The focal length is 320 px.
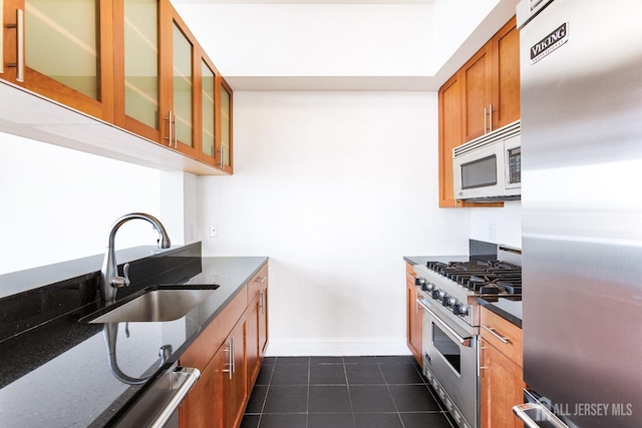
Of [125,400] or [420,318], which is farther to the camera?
[420,318]

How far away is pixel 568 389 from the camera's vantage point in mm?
846

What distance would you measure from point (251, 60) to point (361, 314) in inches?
90.1

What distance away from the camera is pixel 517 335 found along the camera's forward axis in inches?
48.8

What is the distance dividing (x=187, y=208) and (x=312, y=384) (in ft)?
5.40

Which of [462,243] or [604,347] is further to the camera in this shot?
[462,243]

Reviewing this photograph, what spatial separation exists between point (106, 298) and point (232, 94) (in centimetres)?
198

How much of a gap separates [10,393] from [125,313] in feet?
2.66

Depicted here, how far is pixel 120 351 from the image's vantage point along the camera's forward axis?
912 mm

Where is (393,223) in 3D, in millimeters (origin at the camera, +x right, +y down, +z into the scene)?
(644, 80, 2816)

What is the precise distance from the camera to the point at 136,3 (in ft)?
4.17

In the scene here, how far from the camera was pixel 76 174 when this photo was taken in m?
2.35

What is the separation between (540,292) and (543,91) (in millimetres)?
586

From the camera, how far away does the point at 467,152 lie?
2.06 meters

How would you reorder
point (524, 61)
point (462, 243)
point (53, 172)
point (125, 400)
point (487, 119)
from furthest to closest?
1. point (462, 243)
2. point (53, 172)
3. point (487, 119)
4. point (524, 61)
5. point (125, 400)

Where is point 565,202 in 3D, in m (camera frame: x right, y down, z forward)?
(0.64, -0.03, 0.84)

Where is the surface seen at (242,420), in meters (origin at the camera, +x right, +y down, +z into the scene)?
(-0.48, 1.26, 1.93)

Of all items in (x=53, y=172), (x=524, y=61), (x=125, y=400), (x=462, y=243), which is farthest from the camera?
(x=462, y=243)

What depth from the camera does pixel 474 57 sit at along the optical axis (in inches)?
83.2

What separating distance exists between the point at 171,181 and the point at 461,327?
2.22 metres

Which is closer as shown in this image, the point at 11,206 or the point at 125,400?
the point at 125,400

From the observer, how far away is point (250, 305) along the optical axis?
6.73 feet

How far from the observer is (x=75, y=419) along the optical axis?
23.6 inches
